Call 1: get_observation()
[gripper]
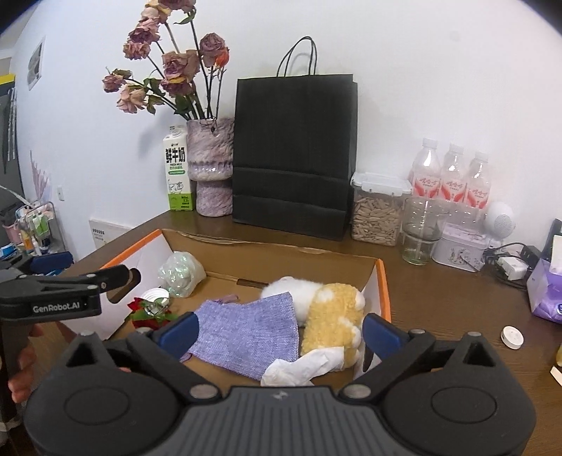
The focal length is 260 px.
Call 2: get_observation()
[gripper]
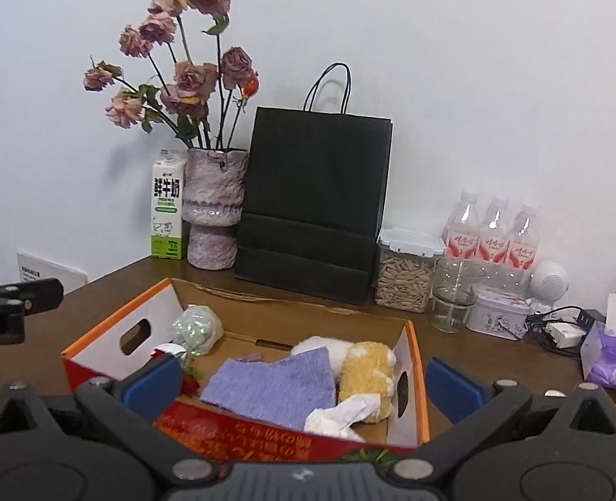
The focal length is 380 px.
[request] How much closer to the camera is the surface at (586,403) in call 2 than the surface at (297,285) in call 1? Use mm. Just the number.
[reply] 230
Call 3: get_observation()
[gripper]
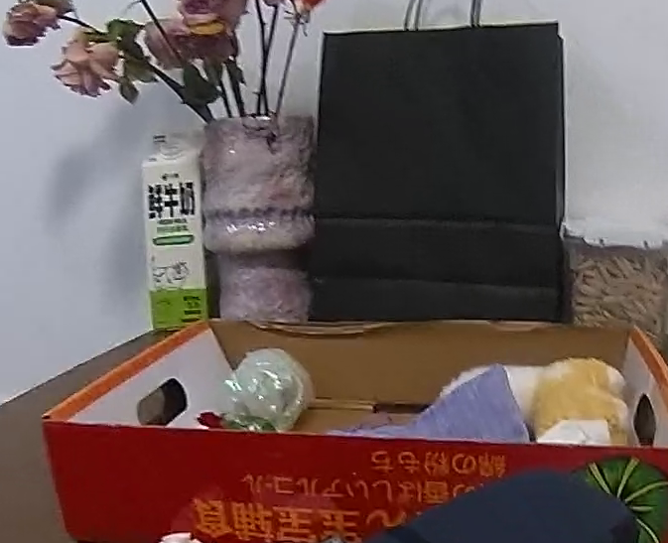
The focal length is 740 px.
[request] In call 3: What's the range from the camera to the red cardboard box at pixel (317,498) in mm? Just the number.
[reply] 335
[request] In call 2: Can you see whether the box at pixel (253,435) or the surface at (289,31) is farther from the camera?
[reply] surface at (289,31)
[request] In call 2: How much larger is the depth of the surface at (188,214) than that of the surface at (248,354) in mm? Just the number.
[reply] 247
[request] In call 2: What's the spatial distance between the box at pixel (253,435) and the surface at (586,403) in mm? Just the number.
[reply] 252
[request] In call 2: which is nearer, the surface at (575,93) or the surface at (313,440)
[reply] surface at (313,440)
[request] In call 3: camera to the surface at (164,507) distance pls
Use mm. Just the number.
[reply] 358
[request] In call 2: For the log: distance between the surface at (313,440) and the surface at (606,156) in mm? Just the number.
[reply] 763
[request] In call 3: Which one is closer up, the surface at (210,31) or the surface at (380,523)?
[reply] surface at (380,523)
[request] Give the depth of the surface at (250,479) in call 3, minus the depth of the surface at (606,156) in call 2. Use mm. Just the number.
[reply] -232
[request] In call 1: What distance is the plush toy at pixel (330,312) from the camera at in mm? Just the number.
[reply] 254
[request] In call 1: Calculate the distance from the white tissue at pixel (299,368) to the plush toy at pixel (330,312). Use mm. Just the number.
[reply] 68
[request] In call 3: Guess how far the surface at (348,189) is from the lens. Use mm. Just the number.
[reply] 778
